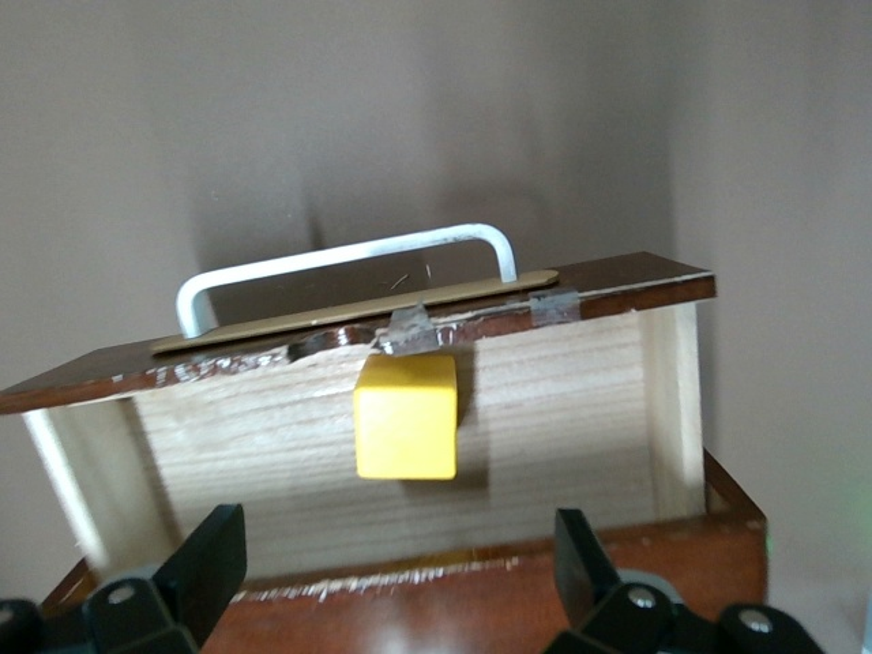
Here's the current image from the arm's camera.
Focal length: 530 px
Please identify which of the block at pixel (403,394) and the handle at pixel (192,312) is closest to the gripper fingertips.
The block
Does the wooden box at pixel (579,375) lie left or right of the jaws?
Right
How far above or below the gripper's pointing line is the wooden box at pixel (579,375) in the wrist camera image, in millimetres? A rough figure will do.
19 mm up
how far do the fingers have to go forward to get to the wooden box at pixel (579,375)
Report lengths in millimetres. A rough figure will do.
133 mm
